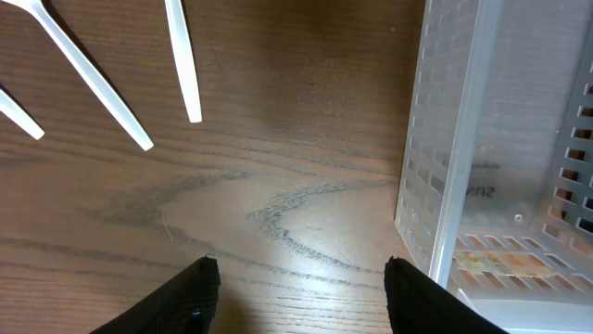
What left-right and up-down translation of the end effector aligns it with the white handle at (x=176, y=18), leaving depth alone in millimeters? Leave out the unit. Positive means left and up.
75, 74
is the spoon at (x=102, y=88) more right than the gripper fingers
Return a boolean.
False
What is the remaining forward travel for the fingers to reach the white handle at (x=176, y=18) in millimeters? Leave out the unit.
134
